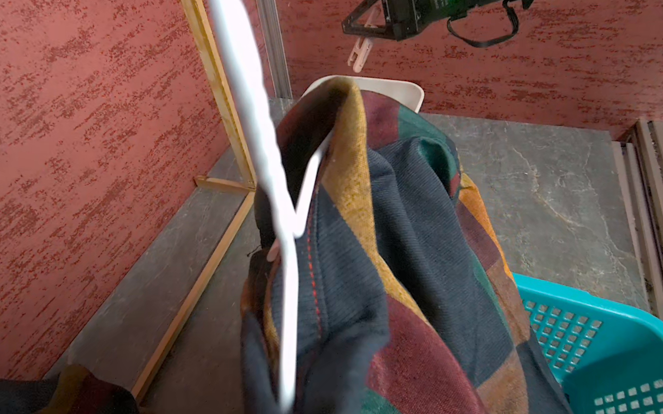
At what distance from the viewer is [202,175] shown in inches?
26.76

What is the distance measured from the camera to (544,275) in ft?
1.642

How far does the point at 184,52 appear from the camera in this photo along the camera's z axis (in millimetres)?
565

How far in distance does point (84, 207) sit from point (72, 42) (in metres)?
0.216

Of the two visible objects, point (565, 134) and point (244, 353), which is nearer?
point (244, 353)

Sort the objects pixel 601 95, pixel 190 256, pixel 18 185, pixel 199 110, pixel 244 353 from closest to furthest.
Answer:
1. pixel 244 353
2. pixel 18 185
3. pixel 190 256
4. pixel 199 110
5. pixel 601 95

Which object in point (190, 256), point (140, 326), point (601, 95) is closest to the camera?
point (140, 326)

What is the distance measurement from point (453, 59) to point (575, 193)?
1.044ft

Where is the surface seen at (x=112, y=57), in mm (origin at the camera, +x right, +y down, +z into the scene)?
(-320, -205, 441)

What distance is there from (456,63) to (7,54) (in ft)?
2.431

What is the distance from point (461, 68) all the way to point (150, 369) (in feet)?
2.463

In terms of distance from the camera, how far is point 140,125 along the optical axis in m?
0.510

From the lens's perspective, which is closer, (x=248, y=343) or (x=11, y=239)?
(x=248, y=343)

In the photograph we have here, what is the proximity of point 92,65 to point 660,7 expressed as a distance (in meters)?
0.837

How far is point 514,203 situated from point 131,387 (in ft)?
2.049

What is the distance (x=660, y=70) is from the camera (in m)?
0.624

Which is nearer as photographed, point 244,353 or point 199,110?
point 244,353

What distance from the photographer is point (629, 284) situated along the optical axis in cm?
48.7

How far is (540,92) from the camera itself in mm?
707

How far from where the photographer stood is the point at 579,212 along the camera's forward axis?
22.23 inches

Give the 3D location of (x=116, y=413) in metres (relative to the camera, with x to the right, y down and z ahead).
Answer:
(-0.225, 0.201, 0.329)

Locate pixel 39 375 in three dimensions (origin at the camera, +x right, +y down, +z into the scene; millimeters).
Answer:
(-430, 233, 445)

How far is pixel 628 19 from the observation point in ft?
1.929
